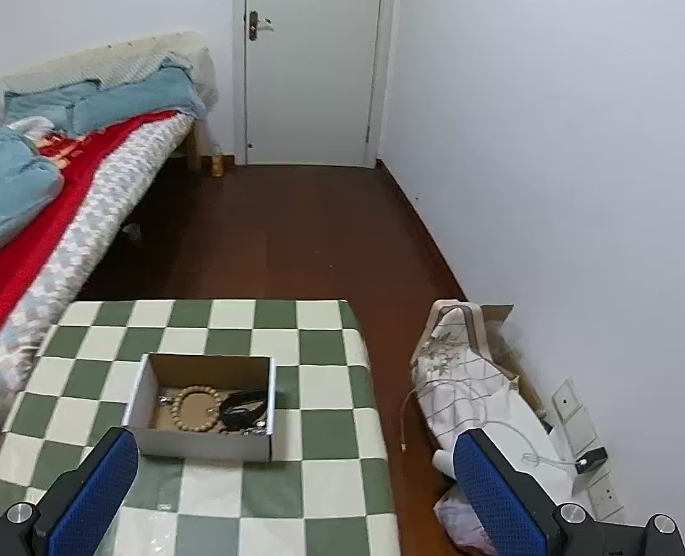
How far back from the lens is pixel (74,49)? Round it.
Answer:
1.65 m
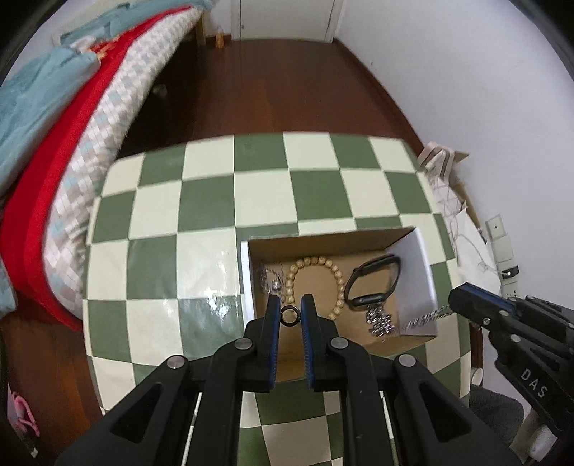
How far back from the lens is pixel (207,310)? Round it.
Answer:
0.23 m
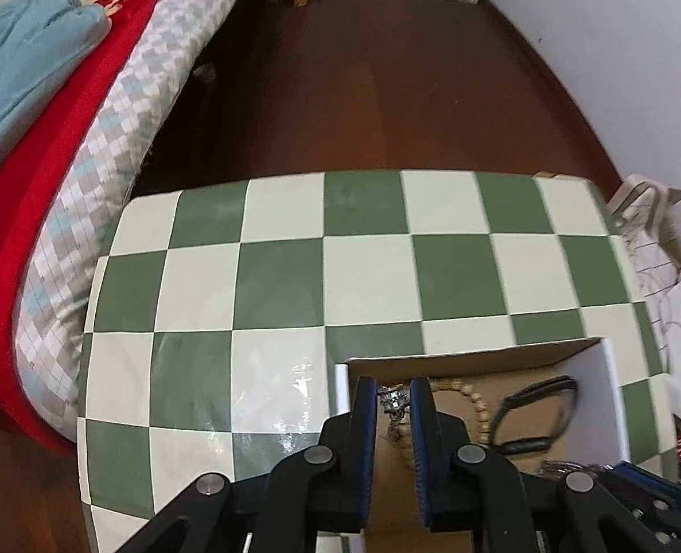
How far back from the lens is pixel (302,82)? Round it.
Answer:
1.12 m
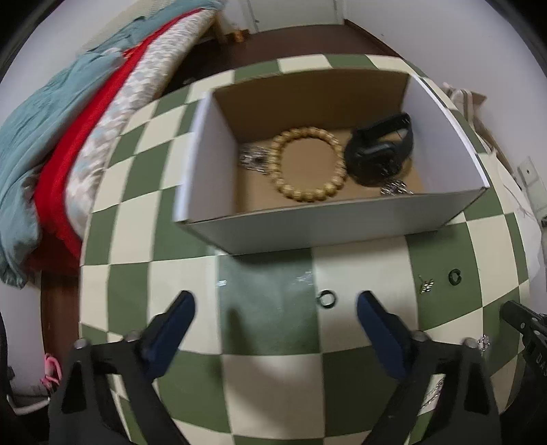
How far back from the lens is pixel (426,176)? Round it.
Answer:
0.14 m
